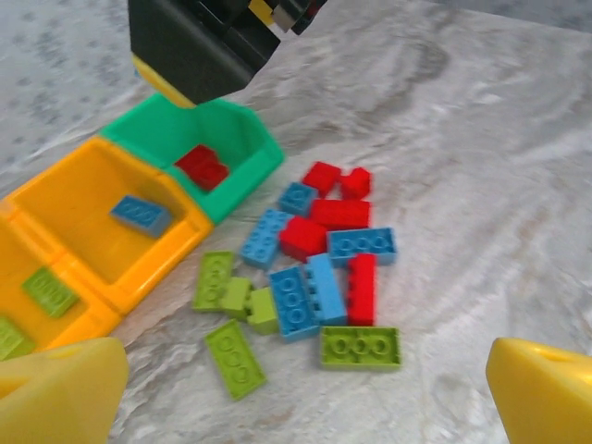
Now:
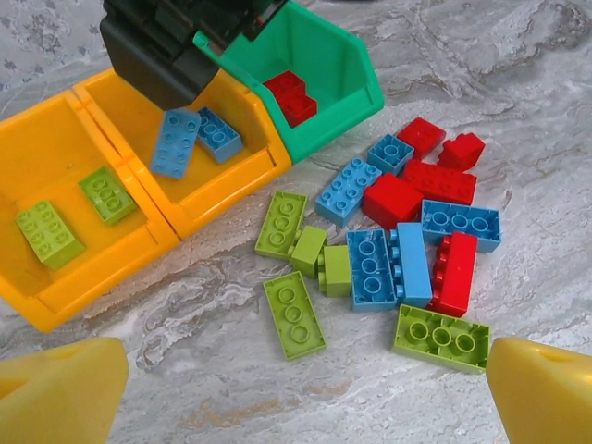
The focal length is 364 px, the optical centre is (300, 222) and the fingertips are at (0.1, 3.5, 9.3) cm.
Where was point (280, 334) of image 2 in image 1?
[225, 379]
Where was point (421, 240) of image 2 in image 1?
[330, 268]
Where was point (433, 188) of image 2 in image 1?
[335, 220]
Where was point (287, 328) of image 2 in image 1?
[230, 372]
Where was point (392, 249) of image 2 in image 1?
[308, 280]
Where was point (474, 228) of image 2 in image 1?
[375, 246]
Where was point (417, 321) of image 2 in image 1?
[339, 338]
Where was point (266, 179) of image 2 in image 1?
[193, 244]
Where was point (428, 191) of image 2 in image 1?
[331, 223]
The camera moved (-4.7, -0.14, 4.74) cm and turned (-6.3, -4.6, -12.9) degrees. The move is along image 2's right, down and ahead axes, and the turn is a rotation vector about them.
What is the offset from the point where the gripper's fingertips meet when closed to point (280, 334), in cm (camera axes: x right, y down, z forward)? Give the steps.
Match in image 1: (225, 379)
Lens distortion: small
With the camera's turn undone = (225, 379) rotated by (6.3, 4.6, 12.9) degrees = (230, 316)
Parallax in x = 230 − 280 = -50 px
Pixels from centre = 230 − 300 = -70 px
Depth = (focal length × move right − pixels from centre × move ahead) / parallax = (364 × (-4.7) − (-70) × 4.74) / (-50) = (-1710.8 − (-331.8)) / (-50) = -1379 / (-50) = 27.6 cm
Right of the camera = (x − centre x) × depth / focal length = (280 − 300) × 27.6 / 364 = -1.5 cm
Down from the camera = (y − centre y) × depth / focal length = (334 − 222) × 27.6 / 364 = 8.5 cm
Offset = (right, down, depth) − fingertips = (-1.5, 8.5, 27.6) − (0.1, 3.5, 9.3) = (-1.6, 5.0, 18.3) cm
Is that point where the fingertips would close? no
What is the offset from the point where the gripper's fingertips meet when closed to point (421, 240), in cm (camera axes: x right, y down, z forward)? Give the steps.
Match in image 1: (330, 268)
Lens distortion: small
With the camera's turn undone = (330, 268) rotated by (6.3, 4.6, 12.9) degrees = (352, 237)
Parallax in x = 352 − 421 = -69 px
Pixels from centre = 352 − 300 = 52 px
Depth = (focal length × move right − pixels from centre × move ahead) / parallax = (364 × (-4.7) − 52 × 4.74) / (-69) = (-1710.8 − 246.48) / (-69) = -1957.28 / (-69) = 28.4 cm
Right of the camera = (x − centre x) × depth / focal length = (421 − 300) × 28.4 / 364 = 9.4 cm
Down from the camera = (y − centre y) × depth / focal length = (240 − 222) × 28.4 / 364 = 1.4 cm
Offset = (right, down, depth) − fingertips = (9.4, 1.4, 28.4) − (0.1, 3.5, 9.3) = (9.3, -2.1, 19.1) cm
Is that point where the fingertips would close? no
